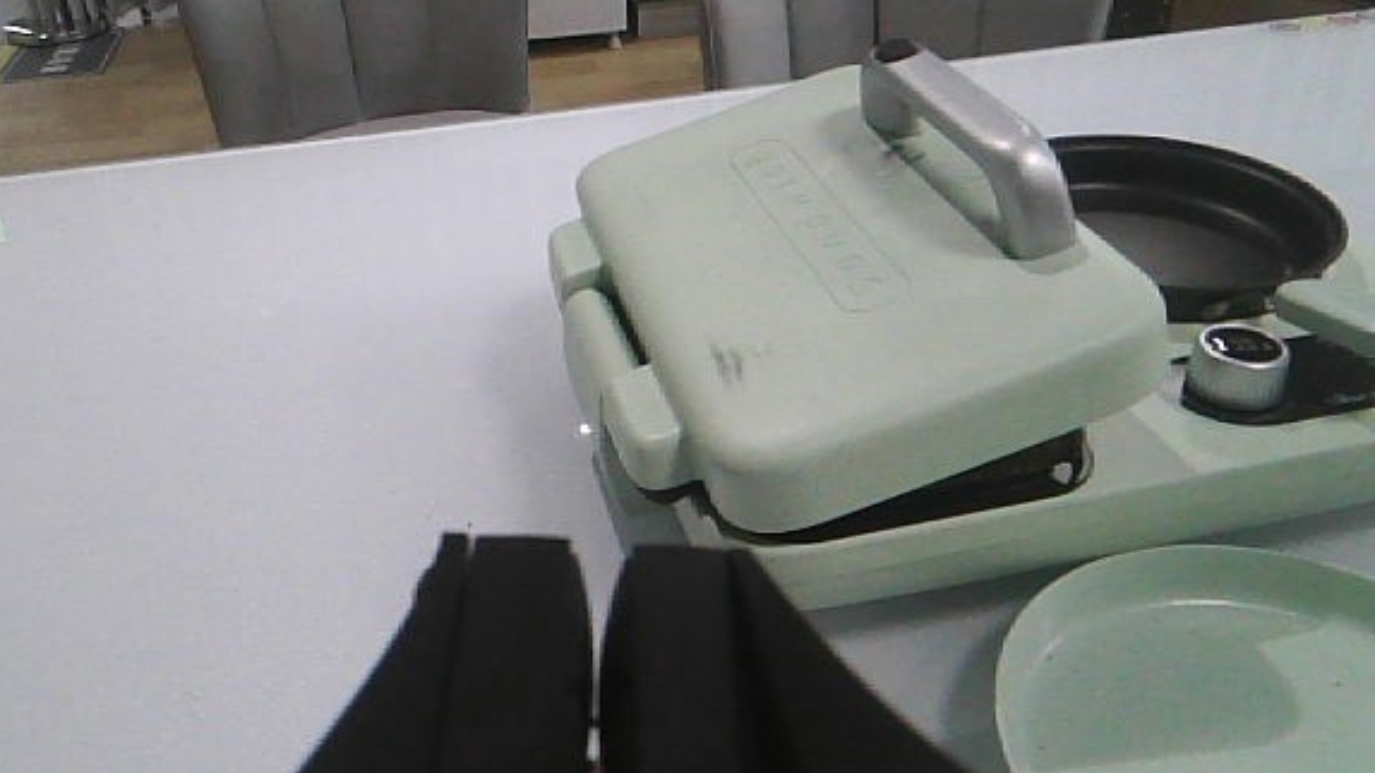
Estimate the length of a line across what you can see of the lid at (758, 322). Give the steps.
True size: about 20.1 cm
Edges: (576, 390), (1069, 206)
Size in pixels = sqrt((1069 - 576)^2 + (390 - 206)^2) = 526 px
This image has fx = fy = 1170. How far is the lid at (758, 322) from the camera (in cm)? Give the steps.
Distance = focal length * true size / size in pixels = 1170 * 20.1 / 526 = 44.7 cm
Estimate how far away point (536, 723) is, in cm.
8.6
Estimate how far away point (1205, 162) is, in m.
0.599
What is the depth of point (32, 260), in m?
0.736
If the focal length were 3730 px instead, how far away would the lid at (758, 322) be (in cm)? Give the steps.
Distance = focal length * true size / size in pixels = 3730 * 20.1 / 526 = 142.5 cm
